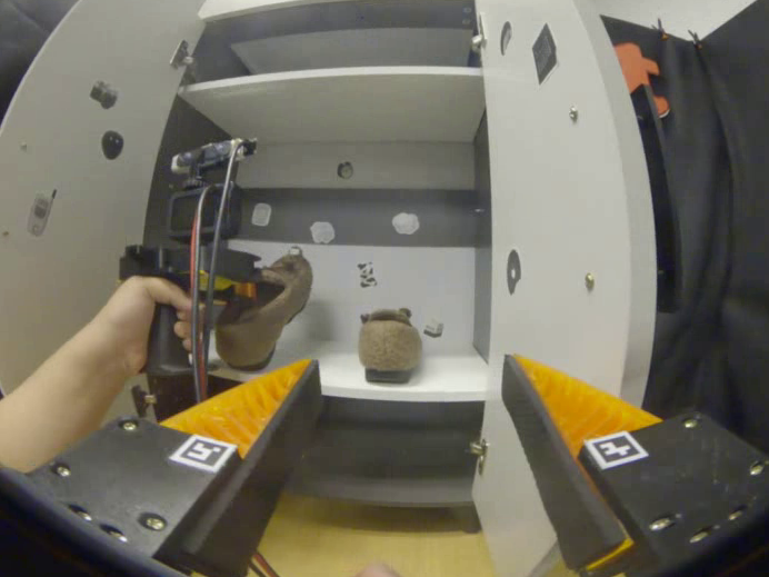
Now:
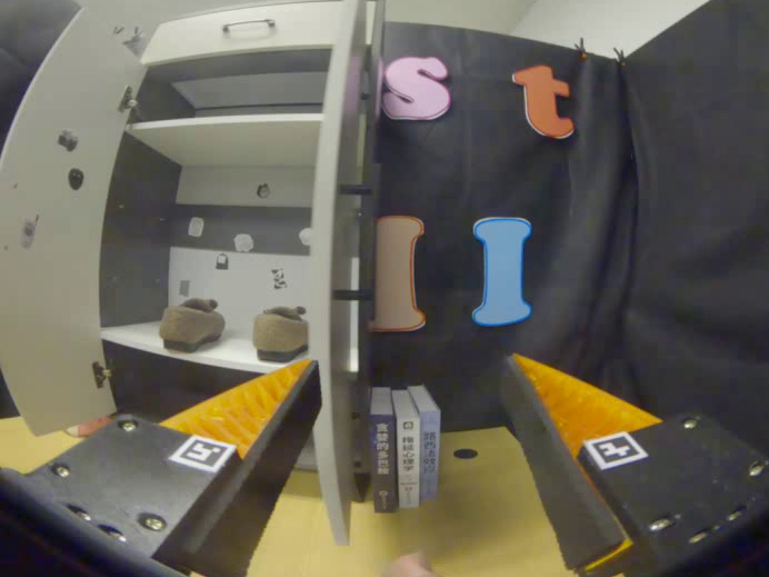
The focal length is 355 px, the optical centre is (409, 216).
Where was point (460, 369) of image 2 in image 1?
hidden
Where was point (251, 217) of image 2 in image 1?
[331, 201]
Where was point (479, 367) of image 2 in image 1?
hidden
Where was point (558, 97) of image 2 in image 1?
[650, 75]
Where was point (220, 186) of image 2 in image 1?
[293, 165]
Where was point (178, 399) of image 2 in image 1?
hidden
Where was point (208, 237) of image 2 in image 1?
[277, 226]
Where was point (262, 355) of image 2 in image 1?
[373, 375]
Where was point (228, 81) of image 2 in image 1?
[303, 42]
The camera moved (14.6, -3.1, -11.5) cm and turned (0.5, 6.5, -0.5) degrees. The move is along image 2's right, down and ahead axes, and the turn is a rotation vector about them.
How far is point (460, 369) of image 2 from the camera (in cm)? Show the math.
In image 1: hidden, so can't triangulate
Depth by eye ≈ 83.9 cm
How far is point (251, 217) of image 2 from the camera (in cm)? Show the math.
In image 1: (331, 201)
Lens distortion: too large to triangulate
Depth by eye ≈ 77.8 cm
